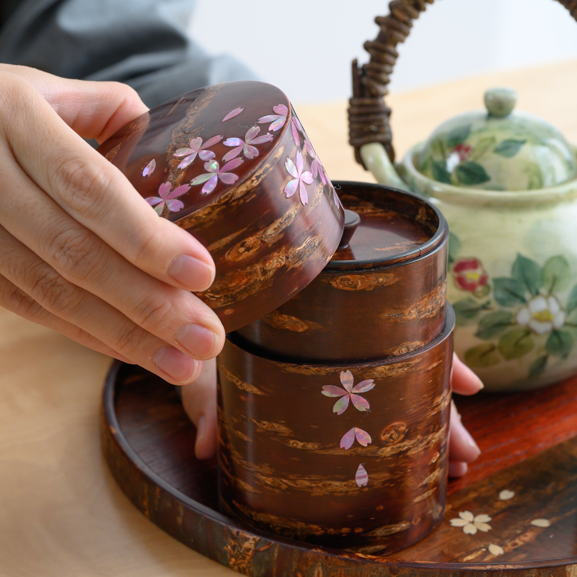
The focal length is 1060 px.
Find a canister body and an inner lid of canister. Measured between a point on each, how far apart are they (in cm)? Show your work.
Canister body: pixel (334, 446), depth ≈ 35.7 cm
Inner lid of canister: pixel (386, 226), depth ≈ 38.3 cm
Difference across the image ≈ 7.9 cm
Depth difference = 38.3 - 35.7 = 2.6 cm
Distance = √(difference across the image² + depth difference²) = √(7.9² + 2.6²) = 8.3 cm
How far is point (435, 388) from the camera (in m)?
0.367
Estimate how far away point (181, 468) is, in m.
0.423
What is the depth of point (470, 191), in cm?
45.4
